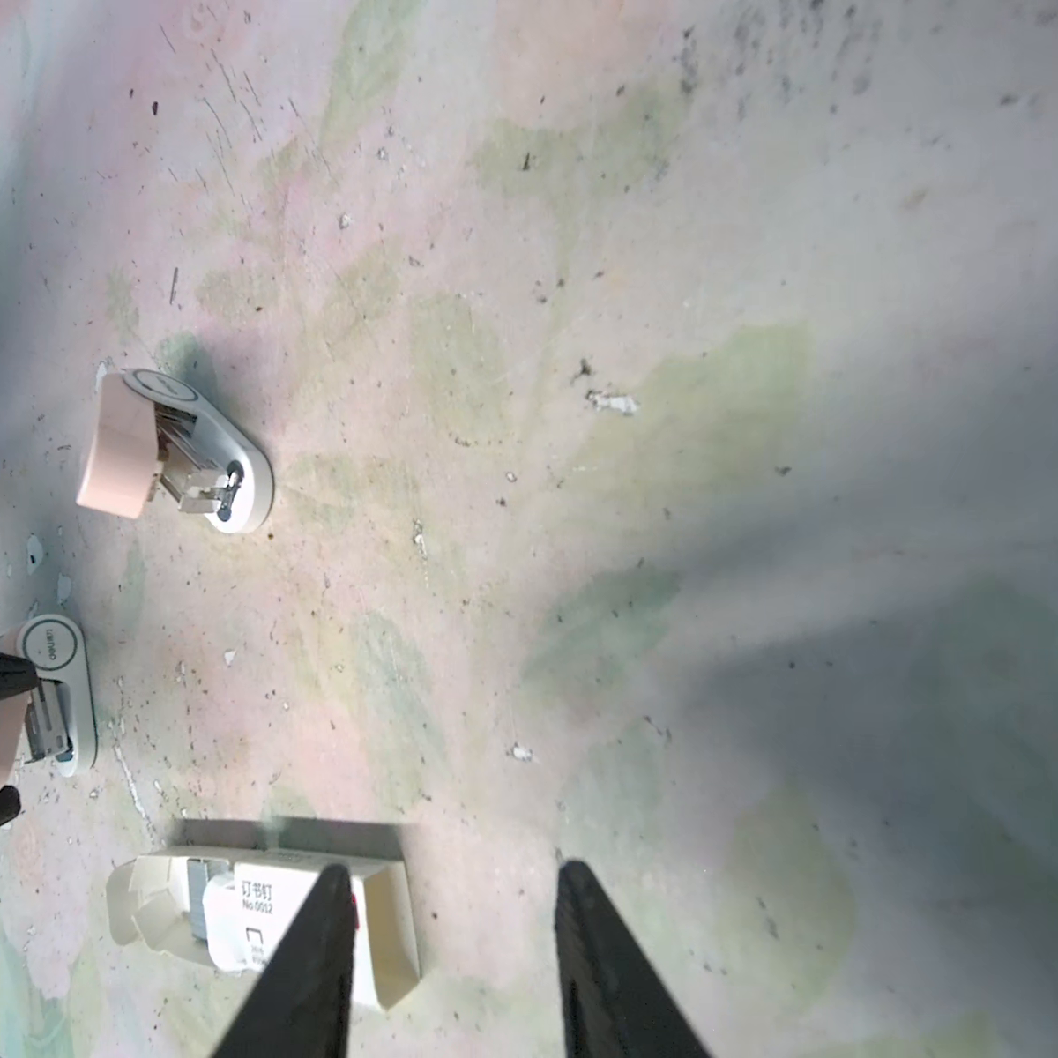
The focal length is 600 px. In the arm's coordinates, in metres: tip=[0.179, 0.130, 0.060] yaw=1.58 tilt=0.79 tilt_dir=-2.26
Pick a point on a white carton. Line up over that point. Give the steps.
White carton: pixel (264, 887)
Where the gripper would land: (575, 792)
Offset right in the picture ≈ -0.090 m
Offset up in the picture ≈ -0.039 m
Picture right, in the arm's axes = (cos(yaw), sin(yaw)) = (cos(1.58), sin(1.58)) = (-0.009, 1.000)
Picture up, in the arm's axes = (-sin(yaw), cos(yaw)) = (-1.000, -0.009)
Move = offset right × picture right + offset up × picture up = -0.090 × (-0.009, 1.000) + (-0.039) × (-1.000, -0.009) = (0.040, -0.090) m
Target = tip + move = (0.179, 0.130) + (0.040, -0.090) = (0.219, 0.040) m
Distance to move = √(0.040² + (-0.090)²) = 0.098 m
Already lined up (within 0.02 m)? 0.098 ≥ 0.02, so no
